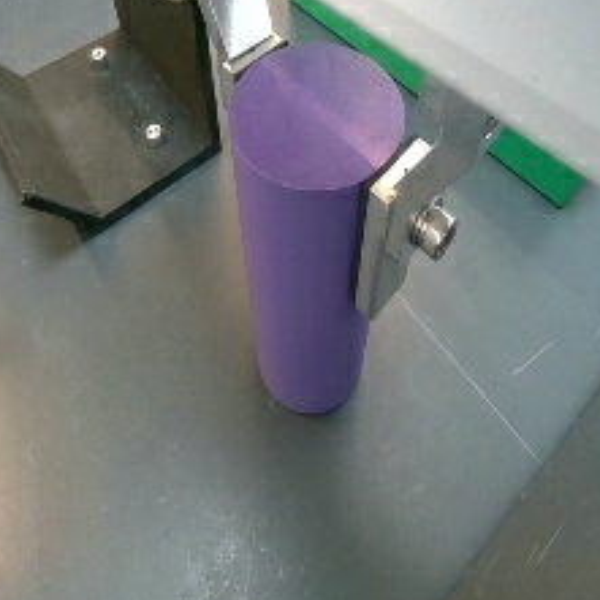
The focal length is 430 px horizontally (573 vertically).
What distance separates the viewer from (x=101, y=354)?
19.7 cm

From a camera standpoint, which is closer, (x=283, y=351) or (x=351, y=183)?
(x=351, y=183)

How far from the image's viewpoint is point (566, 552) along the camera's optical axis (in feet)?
0.459

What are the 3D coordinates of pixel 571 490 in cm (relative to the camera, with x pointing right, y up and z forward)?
(10.1, -5.3, 15.6)

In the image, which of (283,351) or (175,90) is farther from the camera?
(175,90)

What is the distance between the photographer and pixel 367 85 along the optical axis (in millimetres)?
126

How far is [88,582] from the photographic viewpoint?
0.156 meters

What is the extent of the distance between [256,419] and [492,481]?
102mm

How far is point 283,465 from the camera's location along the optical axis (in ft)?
0.580

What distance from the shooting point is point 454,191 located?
0.811 ft

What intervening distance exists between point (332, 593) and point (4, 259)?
20.5 centimetres

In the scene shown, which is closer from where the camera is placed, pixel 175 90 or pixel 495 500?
pixel 495 500

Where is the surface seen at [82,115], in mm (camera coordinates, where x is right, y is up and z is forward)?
(-134, 85, 259)

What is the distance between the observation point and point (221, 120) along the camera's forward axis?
0.884ft

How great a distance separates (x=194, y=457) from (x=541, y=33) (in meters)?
0.161

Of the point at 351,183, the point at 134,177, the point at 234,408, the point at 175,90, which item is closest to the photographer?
the point at 351,183

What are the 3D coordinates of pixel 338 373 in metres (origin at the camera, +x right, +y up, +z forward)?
(0.015, -0.022, 0.170)

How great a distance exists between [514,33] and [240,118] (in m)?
0.075

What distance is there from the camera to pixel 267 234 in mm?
124

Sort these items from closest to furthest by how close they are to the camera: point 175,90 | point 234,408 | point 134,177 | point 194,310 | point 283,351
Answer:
1. point 283,351
2. point 234,408
3. point 194,310
4. point 134,177
5. point 175,90

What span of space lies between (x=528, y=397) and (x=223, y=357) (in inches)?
5.52

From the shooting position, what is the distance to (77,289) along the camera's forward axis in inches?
8.36

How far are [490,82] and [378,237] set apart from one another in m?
0.048
